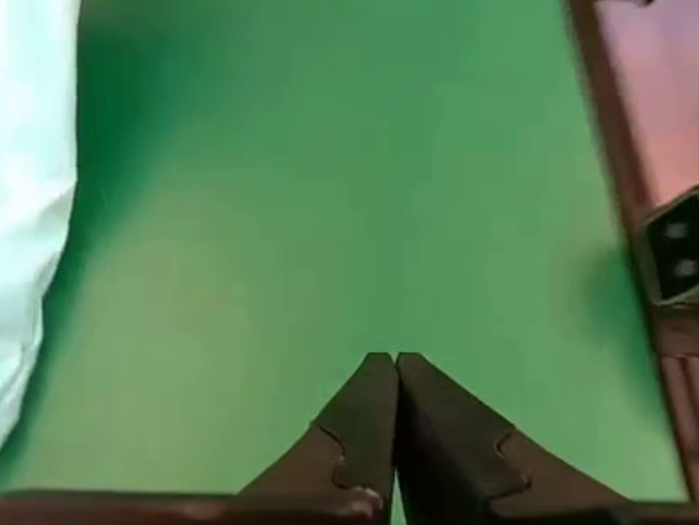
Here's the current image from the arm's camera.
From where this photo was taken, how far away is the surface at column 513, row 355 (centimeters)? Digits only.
26.7
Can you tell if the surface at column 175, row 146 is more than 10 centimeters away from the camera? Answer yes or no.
yes
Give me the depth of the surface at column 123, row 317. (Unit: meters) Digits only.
0.249
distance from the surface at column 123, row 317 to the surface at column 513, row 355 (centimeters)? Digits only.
17.6
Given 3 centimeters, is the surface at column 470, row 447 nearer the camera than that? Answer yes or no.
no
